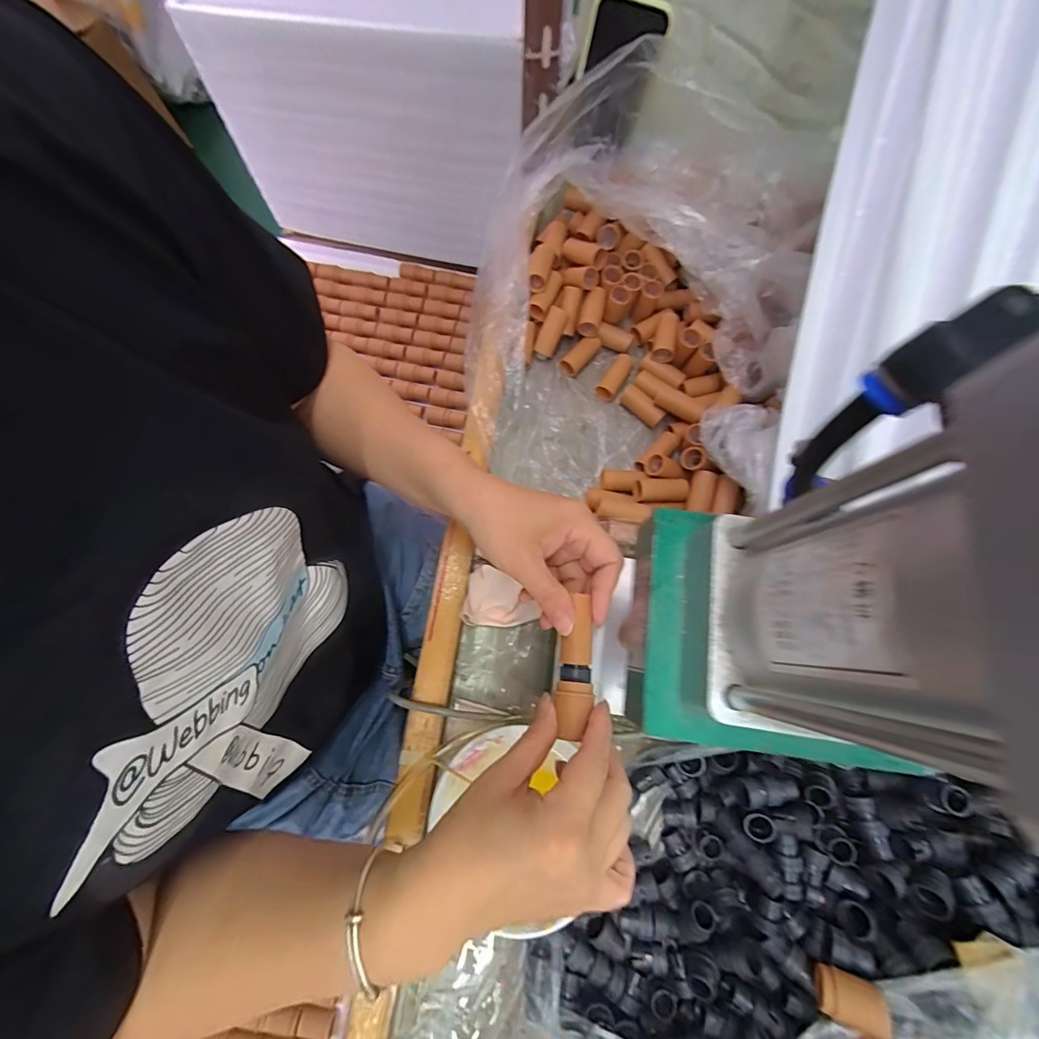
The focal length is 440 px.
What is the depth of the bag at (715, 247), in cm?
39.5
